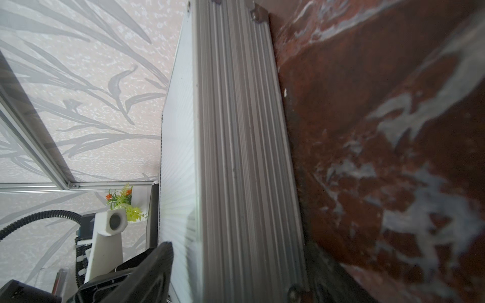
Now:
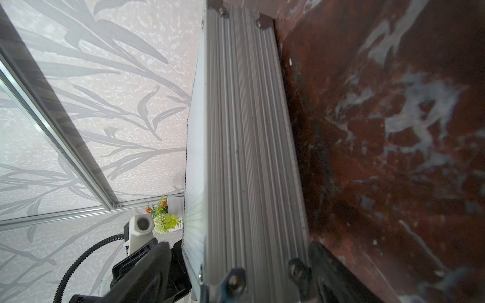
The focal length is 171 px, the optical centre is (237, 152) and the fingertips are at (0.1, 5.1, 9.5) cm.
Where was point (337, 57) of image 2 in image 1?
[340, 111]
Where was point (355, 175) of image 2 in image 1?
[337, 255]
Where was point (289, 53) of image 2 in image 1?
[285, 82]
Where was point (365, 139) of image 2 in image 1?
[355, 221]
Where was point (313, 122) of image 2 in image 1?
[300, 172]
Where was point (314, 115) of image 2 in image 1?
[302, 165]
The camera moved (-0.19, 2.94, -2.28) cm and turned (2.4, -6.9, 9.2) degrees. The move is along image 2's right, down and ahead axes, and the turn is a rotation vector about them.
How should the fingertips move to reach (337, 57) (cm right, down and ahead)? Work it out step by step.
In image 1: (340, 111)
Lens distortion: small, but non-square pixels can throw off triangulation
Depth ≈ 10.4 cm
Right of the camera ≈ 6.1 cm
Down from the camera ≈ -5.4 cm
From the fingertips = (right, down, depth) − fingertips = (6.1, -5.4, 10.4) − (0.1, 5.1, 9.5) = (6.0, -10.5, 0.9) cm
Is that point where the fingertips would close? no
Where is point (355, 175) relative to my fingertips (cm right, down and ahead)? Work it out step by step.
In image 1: (337, 255)
Lens distortion: small
With the camera's turn undone = (337, 255) rotated by (-2.4, 6.9, -9.2) degrees = (388, 254)
Disparity in y = 254 − 175 = 79 px
Pixels from centre = 254 − 152 = 102 px
Depth = (focal length × move down − pixels from centre × move ahead) / disparity = (171 × 2.94 − 102 × (-2.28)) / 79 = (502.74 − (-232.56)) / 79 = 735.3 / 79 = 9.3 cm
Right of the camera = (x − centre x) × depth / focal length = (355 − 237) × 9.3 / 171 = 6.4 cm
Down from the camera = (y − centre y) × depth / focal length = (175 − 152) × 9.3 / 171 = 1.3 cm
From the fingertips = (right, down, depth) − fingertips = (6.4, 1.3, 9.3) − (0.1, 5.1, 9.5) = (6.3, -3.8, -0.2) cm
Is that point where the fingertips would close? no
